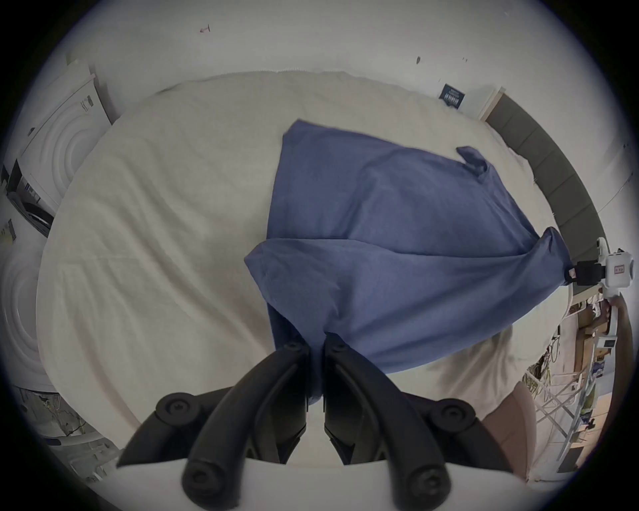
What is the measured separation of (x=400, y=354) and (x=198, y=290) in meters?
0.225

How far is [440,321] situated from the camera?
7.24 inches

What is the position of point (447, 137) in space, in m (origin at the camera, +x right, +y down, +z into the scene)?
(0.371, -0.346, 0.396)

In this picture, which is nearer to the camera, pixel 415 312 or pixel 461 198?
pixel 415 312

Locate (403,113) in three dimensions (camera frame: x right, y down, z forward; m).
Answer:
(0.238, -0.407, 0.404)

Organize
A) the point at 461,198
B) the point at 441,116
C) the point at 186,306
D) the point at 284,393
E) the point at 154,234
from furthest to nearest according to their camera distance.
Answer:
the point at 441,116 > the point at 461,198 > the point at 154,234 > the point at 186,306 > the point at 284,393

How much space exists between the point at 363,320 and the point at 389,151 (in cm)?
28.8

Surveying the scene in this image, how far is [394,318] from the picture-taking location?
0.587ft

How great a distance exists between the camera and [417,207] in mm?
253

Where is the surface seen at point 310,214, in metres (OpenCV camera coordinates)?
(-0.011, -0.050, 0.223)

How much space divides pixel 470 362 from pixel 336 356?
0.824ft

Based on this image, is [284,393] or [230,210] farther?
[230,210]

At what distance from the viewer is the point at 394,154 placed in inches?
11.38

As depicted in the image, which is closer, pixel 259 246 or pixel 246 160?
pixel 259 246

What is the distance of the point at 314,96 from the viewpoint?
0.372 m

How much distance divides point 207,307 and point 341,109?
0.468 meters

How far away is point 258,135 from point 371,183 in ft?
0.702

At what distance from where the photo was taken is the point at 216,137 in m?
0.268

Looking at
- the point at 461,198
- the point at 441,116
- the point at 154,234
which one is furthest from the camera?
the point at 441,116

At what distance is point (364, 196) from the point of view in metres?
0.240

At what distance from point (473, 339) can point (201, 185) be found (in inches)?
17.15

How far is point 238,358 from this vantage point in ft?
0.528

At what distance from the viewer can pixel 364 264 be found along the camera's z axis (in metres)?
0.190
